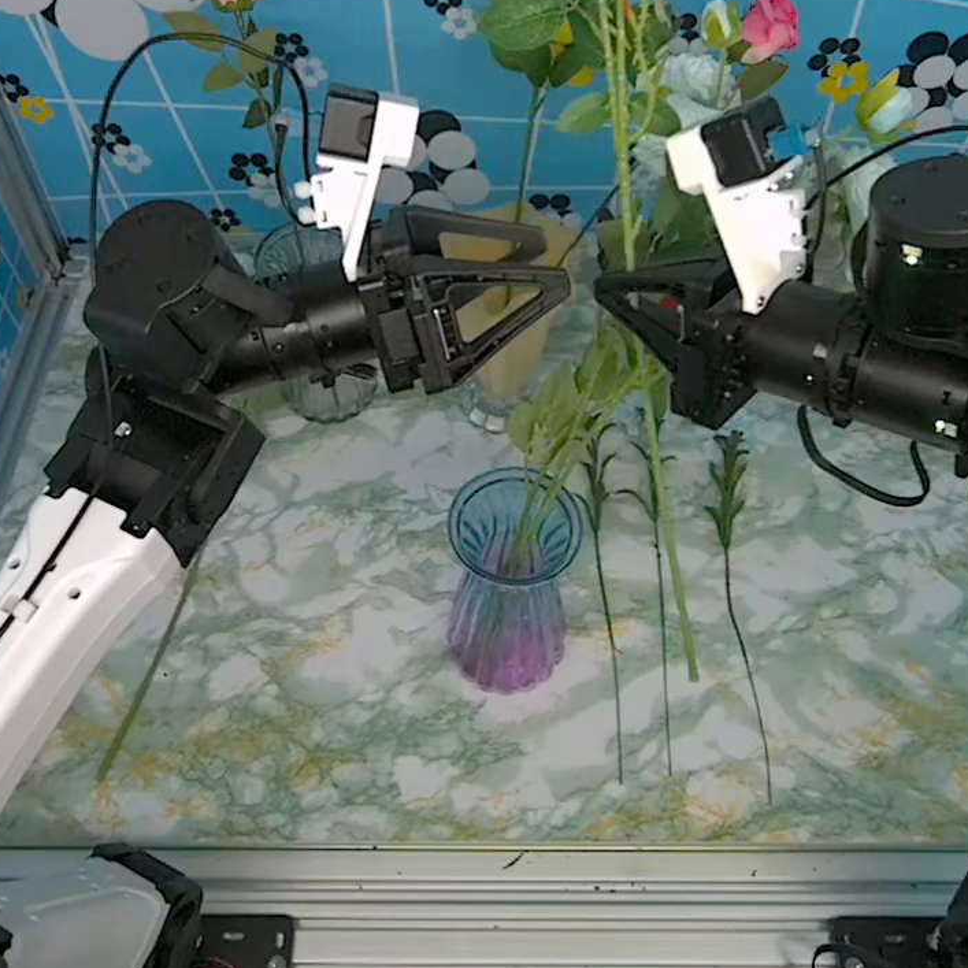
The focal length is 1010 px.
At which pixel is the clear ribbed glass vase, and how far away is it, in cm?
(310, 252), 97.1 cm
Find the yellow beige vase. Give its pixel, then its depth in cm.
(516, 373), 96.0 cm
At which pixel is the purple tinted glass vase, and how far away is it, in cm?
(514, 533), 77.9 cm
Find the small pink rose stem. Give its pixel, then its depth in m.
(771, 23), 0.788 m
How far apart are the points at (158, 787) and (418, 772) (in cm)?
21.7
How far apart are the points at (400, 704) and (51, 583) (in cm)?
49.9
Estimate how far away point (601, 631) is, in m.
0.924
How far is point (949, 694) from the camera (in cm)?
88.8
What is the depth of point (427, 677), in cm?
90.1
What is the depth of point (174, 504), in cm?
47.8
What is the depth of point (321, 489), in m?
1.022
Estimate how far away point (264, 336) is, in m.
0.512
